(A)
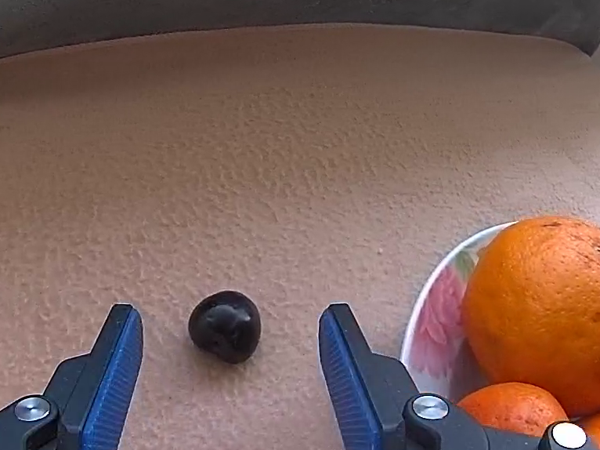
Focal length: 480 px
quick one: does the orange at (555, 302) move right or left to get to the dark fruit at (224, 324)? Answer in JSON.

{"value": "left"}

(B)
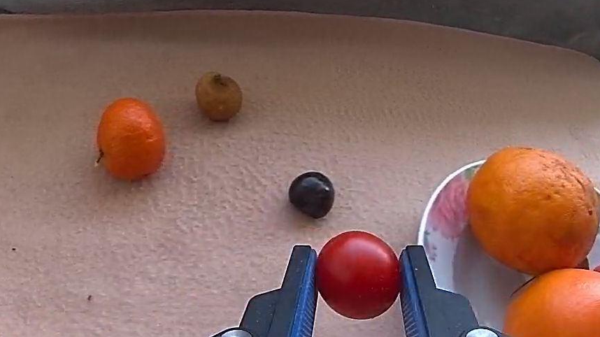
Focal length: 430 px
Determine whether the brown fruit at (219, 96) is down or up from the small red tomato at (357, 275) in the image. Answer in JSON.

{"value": "up"}

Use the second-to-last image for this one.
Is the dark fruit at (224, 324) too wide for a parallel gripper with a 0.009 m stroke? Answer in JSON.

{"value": true}

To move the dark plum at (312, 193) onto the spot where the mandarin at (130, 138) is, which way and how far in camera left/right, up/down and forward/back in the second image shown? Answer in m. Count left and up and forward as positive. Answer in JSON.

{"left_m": 0.085, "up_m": 0.027, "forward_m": -0.031}

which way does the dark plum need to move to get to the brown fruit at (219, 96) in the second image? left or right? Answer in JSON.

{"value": "left"}

